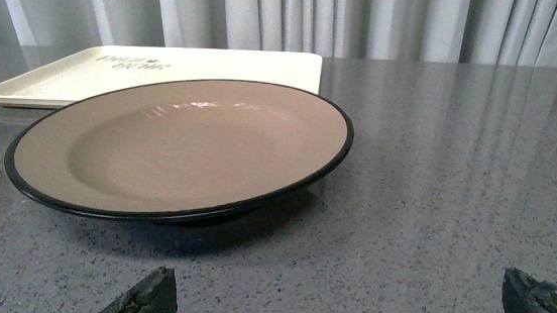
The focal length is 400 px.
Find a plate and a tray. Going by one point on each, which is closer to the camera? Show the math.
Plate: at (187, 149), depth ≈ 31.9 cm
Tray: at (97, 71), depth ≈ 58.8 cm
Compare the depths: 31.9 < 58.8
Answer: plate
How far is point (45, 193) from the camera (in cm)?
20.1
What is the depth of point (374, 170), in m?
0.335
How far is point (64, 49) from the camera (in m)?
0.723
